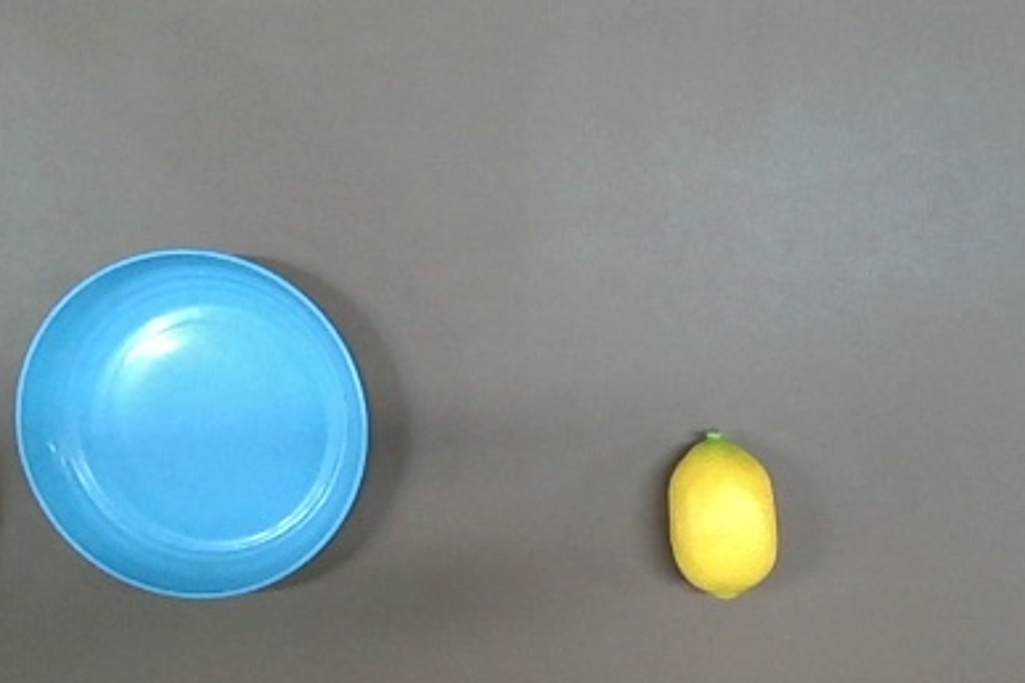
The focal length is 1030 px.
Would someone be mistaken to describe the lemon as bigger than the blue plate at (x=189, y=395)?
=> yes
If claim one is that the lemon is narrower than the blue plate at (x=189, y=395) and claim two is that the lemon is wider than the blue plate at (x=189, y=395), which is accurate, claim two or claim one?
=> claim one
